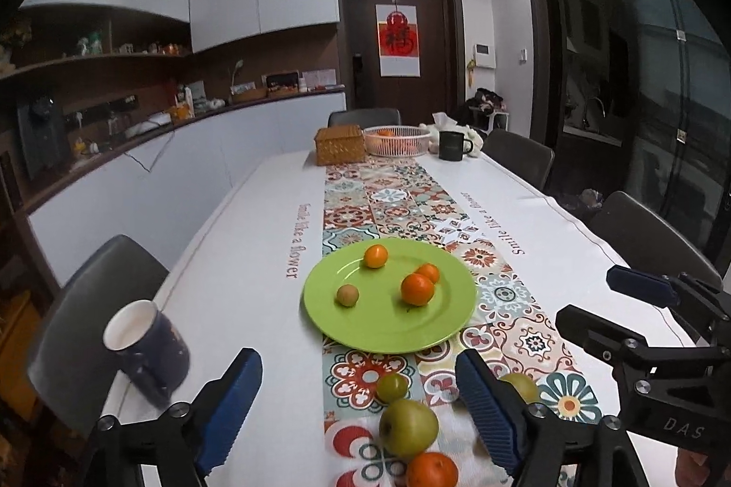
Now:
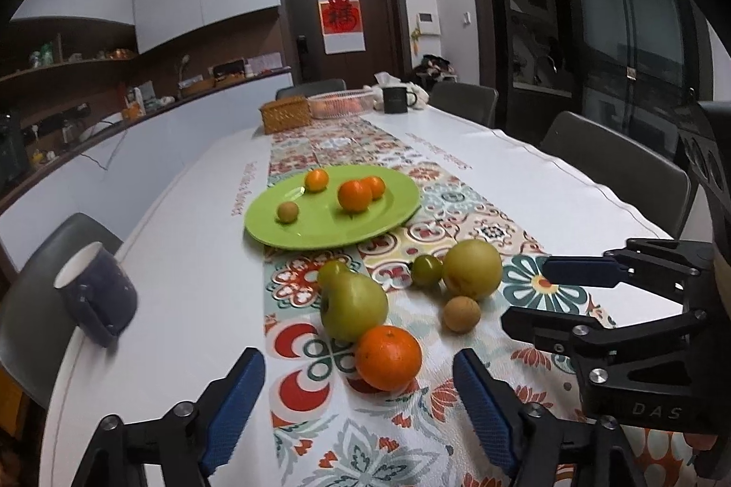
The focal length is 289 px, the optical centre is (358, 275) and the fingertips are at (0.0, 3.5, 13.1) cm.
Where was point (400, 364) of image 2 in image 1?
out of view
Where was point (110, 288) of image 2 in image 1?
[163, 350]
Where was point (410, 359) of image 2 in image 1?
[449, 484]
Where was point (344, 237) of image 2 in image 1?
[403, 342]
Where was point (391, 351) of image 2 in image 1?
[437, 479]
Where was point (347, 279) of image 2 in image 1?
[408, 408]
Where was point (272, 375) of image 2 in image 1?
[331, 471]
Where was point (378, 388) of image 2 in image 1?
out of view
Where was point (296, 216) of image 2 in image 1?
[356, 301]
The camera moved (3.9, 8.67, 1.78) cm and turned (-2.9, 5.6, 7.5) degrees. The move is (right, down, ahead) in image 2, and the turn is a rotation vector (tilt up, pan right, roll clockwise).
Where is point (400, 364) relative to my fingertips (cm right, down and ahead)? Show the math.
Same point in image 1: out of view, so can't triangulate
Estimated depth ~ 15.6 cm
Right of the camera ~ 2.4 cm
Down from the camera ~ 5.0 cm
Offset = (right, down, depth) - fingertips = (2.4, 5.0, 15.6) - (0.0, 3.5, 13.1) = (2.4, 1.5, 2.5) cm
If I closed now, would that point be between the fingertips? no
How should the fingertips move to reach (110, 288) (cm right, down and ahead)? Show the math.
Same point in image 1: (163, 350)
Lens distortion: too large to triangulate
Estimated depth ~ 21.3 cm
Right of the camera ~ -25.3 cm
Down from the camera ~ 1.3 cm
Offset = (right, down, depth) - fingertips = (-25.3, 1.3, 21.3) - (0.0, 3.5, 13.1) = (-25.3, -2.2, 8.2) cm
If I closed now, would that point be between the fingertips? no
